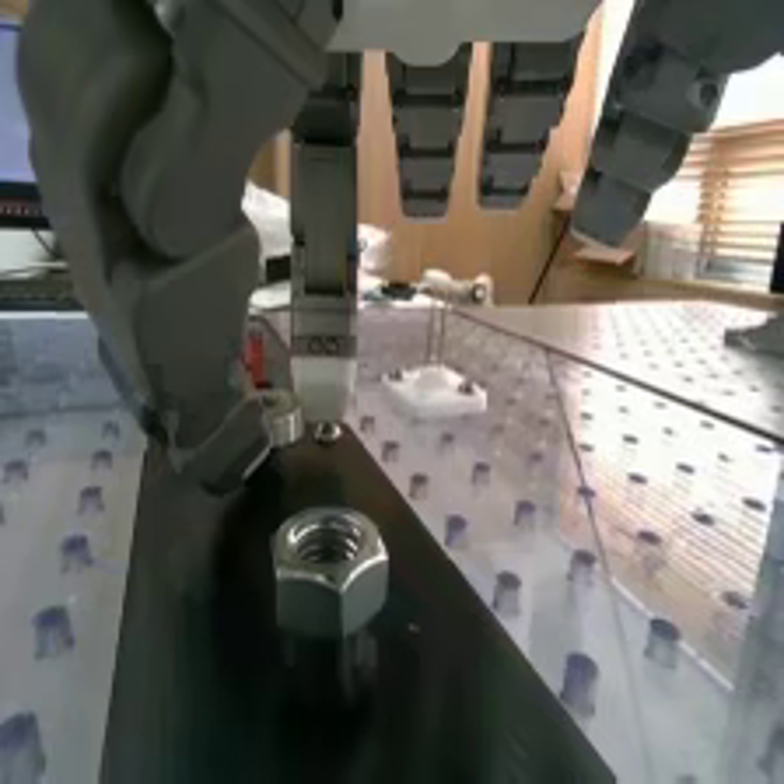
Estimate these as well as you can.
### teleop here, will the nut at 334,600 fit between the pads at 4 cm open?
Yes

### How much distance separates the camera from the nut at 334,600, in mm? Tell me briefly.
The distance from the camera to the nut at 334,600 is 72 mm.

